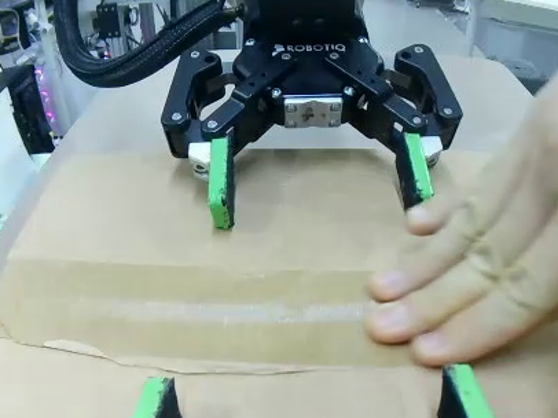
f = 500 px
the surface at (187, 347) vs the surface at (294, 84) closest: The surface at (187, 347)
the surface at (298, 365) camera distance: 18.0 centimetres
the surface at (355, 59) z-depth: 26.0 centimetres
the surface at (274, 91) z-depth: 25.7 centimetres
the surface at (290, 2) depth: 24.1 centimetres
